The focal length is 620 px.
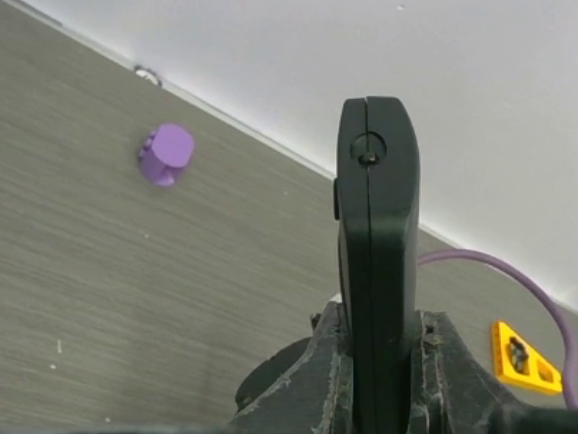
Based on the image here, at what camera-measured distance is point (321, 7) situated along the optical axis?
0.730m

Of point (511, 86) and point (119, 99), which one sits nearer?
point (119, 99)

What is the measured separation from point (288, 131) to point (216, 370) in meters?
0.383

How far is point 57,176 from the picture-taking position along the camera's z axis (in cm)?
60.6

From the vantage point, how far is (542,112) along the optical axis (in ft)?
2.605

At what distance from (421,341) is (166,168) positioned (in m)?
0.561

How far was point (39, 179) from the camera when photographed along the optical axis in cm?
59.3

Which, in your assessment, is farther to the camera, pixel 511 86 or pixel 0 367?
pixel 511 86

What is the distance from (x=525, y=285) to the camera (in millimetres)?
950

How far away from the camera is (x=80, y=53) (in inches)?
28.79

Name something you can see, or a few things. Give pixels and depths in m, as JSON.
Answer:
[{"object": "black remote control", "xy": [375, 218], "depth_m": 0.097}]

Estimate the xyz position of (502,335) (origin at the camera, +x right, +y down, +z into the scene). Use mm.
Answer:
(297, 165, 818)

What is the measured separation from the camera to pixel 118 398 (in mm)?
499

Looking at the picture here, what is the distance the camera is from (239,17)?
74.7 cm

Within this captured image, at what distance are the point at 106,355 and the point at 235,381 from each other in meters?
0.112

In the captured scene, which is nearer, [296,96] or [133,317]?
[133,317]

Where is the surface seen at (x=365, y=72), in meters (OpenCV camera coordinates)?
(0.098, -0.180, 0.777)

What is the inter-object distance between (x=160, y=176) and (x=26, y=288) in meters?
0.187
